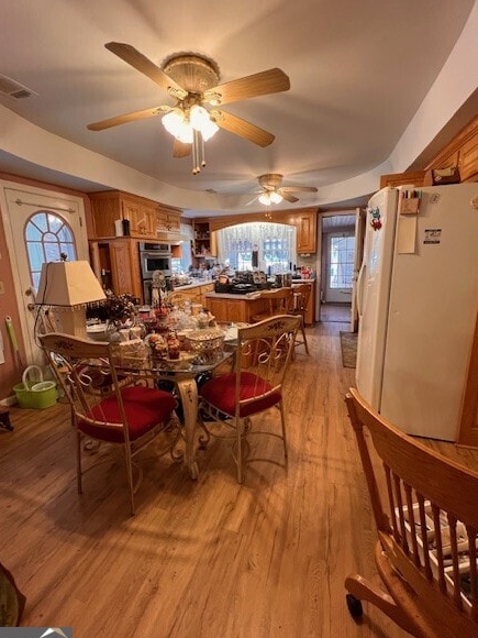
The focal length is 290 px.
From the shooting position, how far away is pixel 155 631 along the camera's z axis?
1.13 meters

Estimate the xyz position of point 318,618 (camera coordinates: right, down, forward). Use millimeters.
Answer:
(308, 1175, 1177)

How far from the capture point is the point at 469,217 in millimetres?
1933

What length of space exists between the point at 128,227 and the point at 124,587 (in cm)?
356

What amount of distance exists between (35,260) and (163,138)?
1912 millimetres

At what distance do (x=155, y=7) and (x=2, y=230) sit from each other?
8.11 feet

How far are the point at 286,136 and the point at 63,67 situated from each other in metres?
2.00

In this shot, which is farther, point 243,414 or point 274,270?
point 274,270

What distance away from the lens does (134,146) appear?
3.01 metres

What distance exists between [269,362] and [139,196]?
11.0ft

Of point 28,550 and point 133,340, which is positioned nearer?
point 28,550

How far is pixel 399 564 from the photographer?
0.92m

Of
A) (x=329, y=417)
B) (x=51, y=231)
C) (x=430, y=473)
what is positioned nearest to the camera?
(x=430, y=473)

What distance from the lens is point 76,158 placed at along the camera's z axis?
290 cm

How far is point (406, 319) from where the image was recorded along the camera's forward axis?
2199 millimetres

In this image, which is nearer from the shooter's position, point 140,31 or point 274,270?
point 140,31

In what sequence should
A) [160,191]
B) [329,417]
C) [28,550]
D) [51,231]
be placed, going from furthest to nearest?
1. [160,191]
2. [51,231]
3. [329,417]
4. [28,550]

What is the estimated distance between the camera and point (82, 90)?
1.96m

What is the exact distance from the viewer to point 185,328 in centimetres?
227

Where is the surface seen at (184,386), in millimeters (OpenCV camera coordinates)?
(-326, 394, 1690)

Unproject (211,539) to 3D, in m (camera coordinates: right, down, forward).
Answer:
(-0.14, 1.11, 1.49)

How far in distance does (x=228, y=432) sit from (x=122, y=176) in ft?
10.9

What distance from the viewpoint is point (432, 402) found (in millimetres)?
2245
